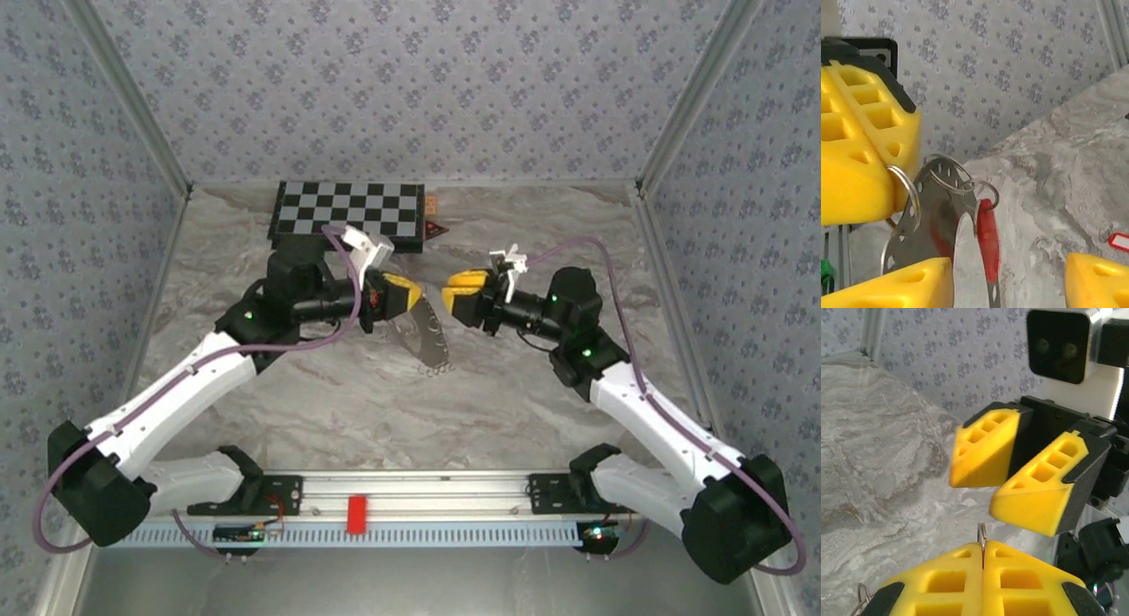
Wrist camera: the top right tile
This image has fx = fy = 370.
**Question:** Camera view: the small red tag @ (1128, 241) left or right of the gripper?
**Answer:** right

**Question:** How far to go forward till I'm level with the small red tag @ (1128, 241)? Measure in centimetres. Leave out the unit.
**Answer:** 27.4

